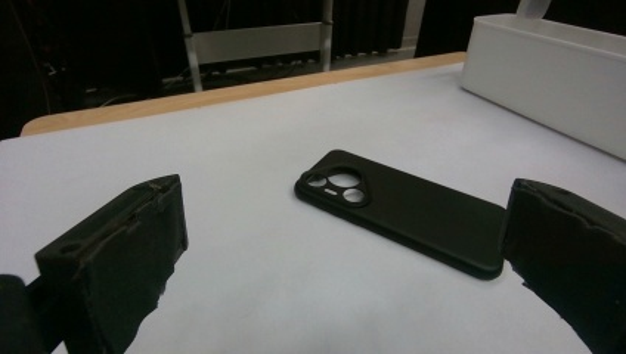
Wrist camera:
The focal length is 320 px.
Pixel 102,75 has a depth from the camera of 1654 millimeters.
A string stretched from the black phone located at 402,211 to pixel 102,75 would measure 1907 millimeters.
The black phone located at 402,211 lies at roughly 248 millimeters from the camera.
Taking depth into account, pixel 185,160 and pixel 381,61 are 2413 millimeters apart.
Of pixel 329,294 and pixel 381,61, the camera is closer to pixel 329,294.
